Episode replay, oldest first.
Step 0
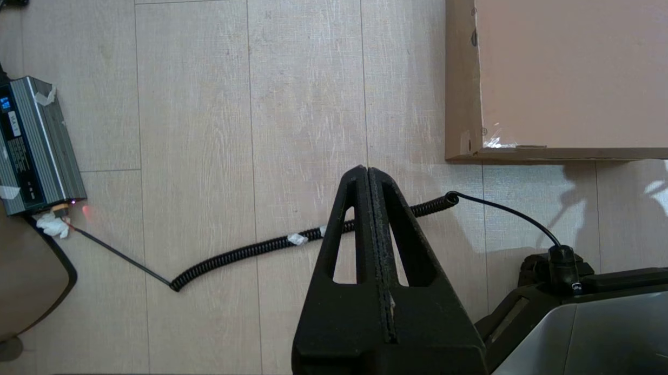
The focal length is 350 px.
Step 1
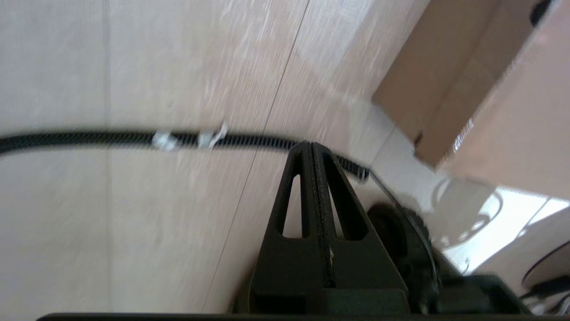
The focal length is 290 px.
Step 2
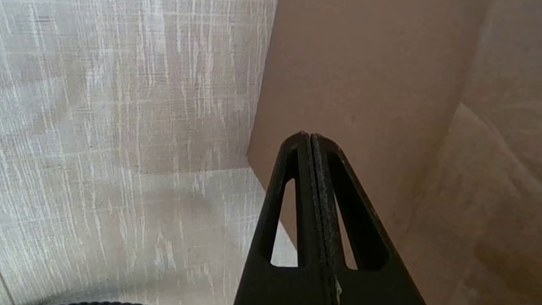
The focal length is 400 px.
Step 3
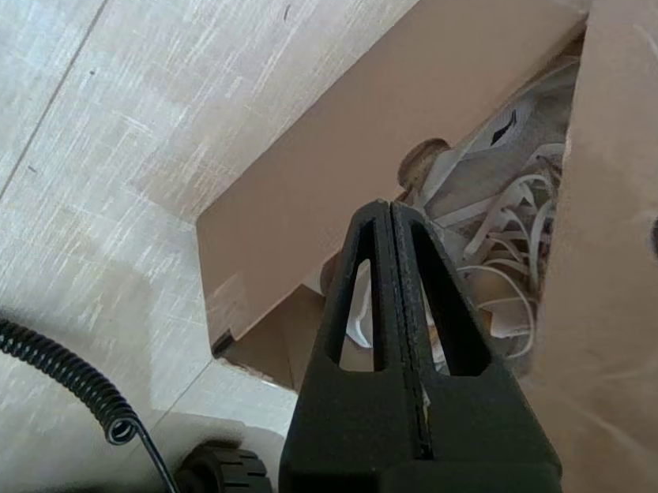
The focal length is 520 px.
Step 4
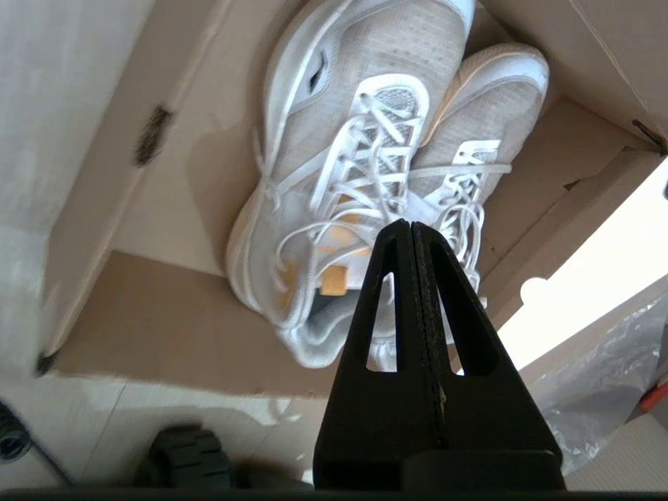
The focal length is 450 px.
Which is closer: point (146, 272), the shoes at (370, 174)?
The shoes at (370, 174)
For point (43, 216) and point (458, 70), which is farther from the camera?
Point (43, 216)
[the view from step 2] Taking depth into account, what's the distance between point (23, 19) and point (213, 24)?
Approx. 3.0 inches
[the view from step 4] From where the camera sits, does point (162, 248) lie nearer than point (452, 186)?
No
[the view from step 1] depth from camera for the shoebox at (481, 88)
Approx. 10.5 inches
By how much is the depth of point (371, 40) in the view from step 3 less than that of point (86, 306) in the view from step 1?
11.4 inches
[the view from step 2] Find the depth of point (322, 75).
Approx. 6.3 inches
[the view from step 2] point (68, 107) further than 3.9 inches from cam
Yes
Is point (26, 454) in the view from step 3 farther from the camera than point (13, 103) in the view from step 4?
Yes
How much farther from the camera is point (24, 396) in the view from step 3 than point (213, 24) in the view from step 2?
9.8 inches
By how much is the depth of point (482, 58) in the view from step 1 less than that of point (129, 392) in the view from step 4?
8.2 inches
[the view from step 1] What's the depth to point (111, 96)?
Approx. 14.1 inches
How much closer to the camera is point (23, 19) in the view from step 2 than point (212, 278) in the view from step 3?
6.6 inches
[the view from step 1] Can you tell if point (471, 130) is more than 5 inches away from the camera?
Yes
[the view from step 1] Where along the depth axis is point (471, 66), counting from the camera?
Approx. 10.9 inches
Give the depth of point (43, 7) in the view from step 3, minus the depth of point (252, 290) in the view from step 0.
-14.0 inches
